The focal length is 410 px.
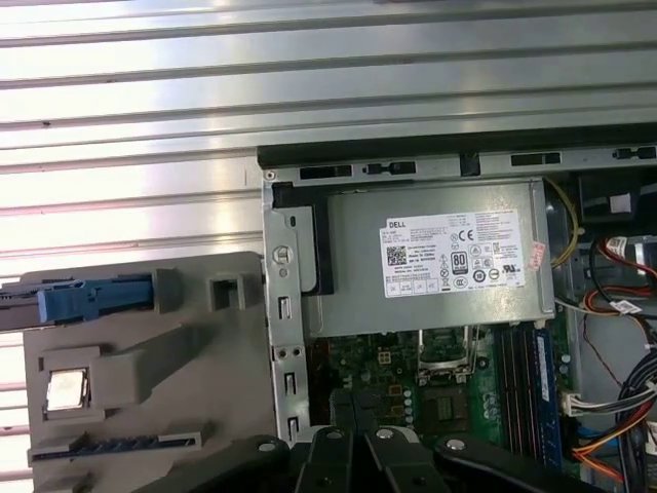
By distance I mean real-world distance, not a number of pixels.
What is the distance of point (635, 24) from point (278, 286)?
1.489ft

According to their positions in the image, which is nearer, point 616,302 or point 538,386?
point 616,302

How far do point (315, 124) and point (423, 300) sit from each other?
229 mm

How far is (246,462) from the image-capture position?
0.098 metres

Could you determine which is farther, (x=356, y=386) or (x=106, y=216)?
(x=106, y=216)

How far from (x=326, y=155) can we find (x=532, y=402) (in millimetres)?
290

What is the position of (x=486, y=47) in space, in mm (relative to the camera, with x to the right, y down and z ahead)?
(156, -198, 394)

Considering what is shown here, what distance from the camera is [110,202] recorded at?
0.378 metres

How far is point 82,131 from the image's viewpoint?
14.98 inches

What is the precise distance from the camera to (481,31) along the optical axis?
0.394m

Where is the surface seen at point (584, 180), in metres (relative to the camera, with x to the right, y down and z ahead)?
(0.145, -0.040, 0.226)

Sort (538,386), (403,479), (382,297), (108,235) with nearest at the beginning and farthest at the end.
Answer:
(403,479)
(382,297)
(538,386)
(108,235)

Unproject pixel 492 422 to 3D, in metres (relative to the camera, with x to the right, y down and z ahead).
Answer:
(0.147, 0.151, 0.357)

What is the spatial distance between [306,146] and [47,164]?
0.999 ft

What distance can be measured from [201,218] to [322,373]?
0.586 feet

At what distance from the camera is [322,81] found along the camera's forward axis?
387 mm

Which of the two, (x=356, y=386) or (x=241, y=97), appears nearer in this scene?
(x=356, y=386)

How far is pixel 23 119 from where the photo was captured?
38.0 centimetres

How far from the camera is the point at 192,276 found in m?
0.370

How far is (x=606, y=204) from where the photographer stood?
231 mm

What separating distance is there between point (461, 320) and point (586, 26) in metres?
0.365

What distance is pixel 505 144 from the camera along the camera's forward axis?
0.698 ft

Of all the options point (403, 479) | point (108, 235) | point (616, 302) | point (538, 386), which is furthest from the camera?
point (108, 235)
